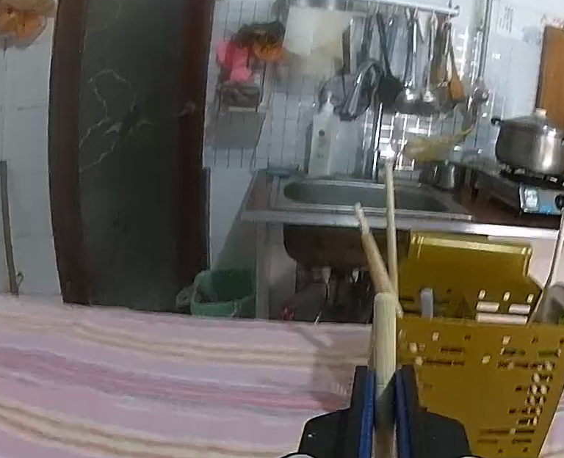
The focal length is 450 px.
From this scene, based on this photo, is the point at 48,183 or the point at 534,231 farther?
the point at 48,183

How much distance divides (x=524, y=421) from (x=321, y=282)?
3.969 ft

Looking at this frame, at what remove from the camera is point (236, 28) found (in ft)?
4.751

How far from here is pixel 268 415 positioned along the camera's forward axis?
1.193ft

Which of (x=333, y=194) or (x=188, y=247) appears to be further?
(x=188, y=247)

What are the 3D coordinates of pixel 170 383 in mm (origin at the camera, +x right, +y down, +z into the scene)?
(-109, 140, 400)

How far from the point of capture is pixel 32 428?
0.318m

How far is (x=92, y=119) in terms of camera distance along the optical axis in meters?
1.562

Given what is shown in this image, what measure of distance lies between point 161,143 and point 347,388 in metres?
1.365

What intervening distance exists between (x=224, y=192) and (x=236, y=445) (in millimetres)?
1328

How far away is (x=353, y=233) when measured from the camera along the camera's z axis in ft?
3.664

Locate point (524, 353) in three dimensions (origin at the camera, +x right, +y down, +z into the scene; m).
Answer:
(0.168, 0.087, 0.276)

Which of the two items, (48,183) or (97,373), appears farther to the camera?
(48,183)

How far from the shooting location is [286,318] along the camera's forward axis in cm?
152.0

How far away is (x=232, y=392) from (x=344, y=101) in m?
1.193

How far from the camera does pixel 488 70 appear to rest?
145.7 cm

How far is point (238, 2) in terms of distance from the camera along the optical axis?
1427 mm

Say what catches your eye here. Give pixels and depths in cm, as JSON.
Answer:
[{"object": "yellow perforated utensil holder", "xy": [487, 389], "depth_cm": 28.7}, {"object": "striped tablecloth", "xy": [53, 426], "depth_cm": 32.6}]
